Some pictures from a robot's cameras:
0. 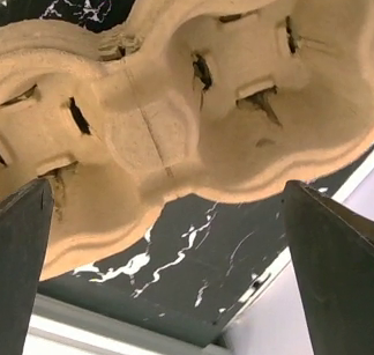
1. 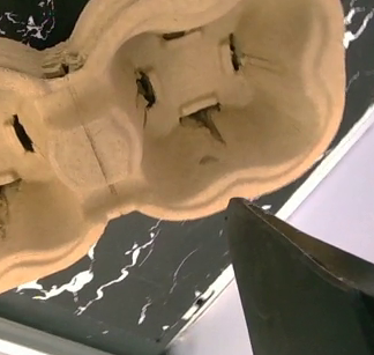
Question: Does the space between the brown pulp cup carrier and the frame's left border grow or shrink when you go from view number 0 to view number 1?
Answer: shrink

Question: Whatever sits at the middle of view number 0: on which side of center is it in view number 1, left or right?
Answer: left

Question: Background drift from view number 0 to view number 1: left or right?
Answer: left

